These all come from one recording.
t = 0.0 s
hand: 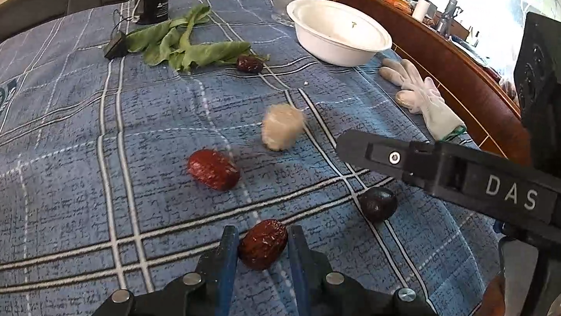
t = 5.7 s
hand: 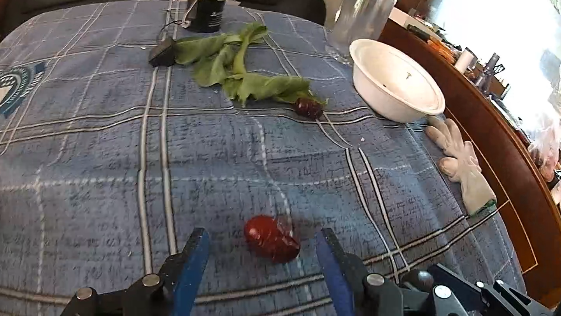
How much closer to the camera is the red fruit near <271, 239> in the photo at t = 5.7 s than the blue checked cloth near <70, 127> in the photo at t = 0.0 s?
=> 0.024 m
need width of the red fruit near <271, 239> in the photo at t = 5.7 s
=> 0.021 m
